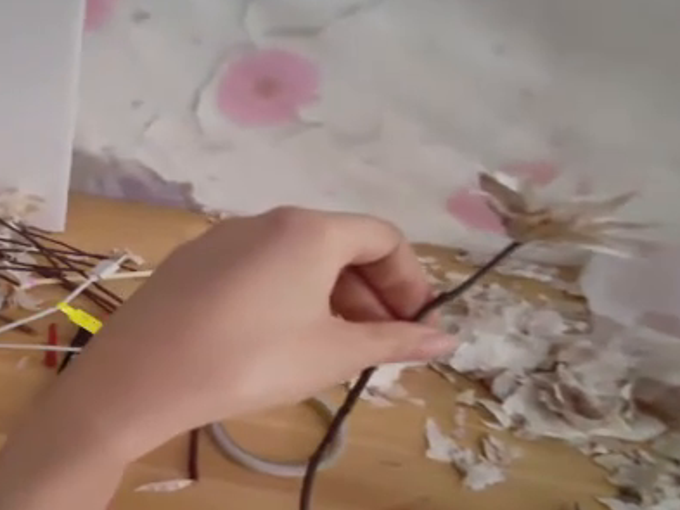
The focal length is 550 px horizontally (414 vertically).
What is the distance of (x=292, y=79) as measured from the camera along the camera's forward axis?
0.48m

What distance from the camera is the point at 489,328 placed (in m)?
0.51

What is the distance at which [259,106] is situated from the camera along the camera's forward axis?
1.636 feet

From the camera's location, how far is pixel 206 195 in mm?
562

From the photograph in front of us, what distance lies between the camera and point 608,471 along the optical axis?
0.46 meters

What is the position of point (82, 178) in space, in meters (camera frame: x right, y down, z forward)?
(-0.243, -0.112, 0.528)

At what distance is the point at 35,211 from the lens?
1.440 feet

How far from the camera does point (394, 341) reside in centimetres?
19.2

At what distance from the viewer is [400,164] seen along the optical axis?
57.0 centimetres

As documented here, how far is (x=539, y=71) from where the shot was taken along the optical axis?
51.1cm
